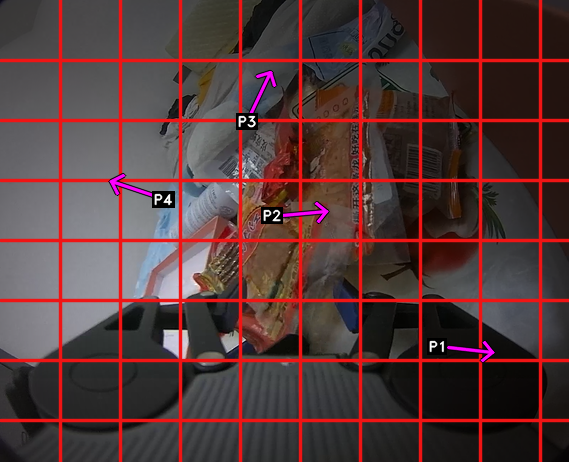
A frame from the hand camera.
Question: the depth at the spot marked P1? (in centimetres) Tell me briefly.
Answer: 4.7 cm or so.

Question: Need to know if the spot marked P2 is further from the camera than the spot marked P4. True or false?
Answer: False.

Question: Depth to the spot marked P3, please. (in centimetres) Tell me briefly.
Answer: 34.6 cm or so.

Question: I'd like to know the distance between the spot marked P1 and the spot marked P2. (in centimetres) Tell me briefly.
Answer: 11.2 cm or so.

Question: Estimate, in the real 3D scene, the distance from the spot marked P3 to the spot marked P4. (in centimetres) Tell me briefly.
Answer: Looks like 143.5 cm.

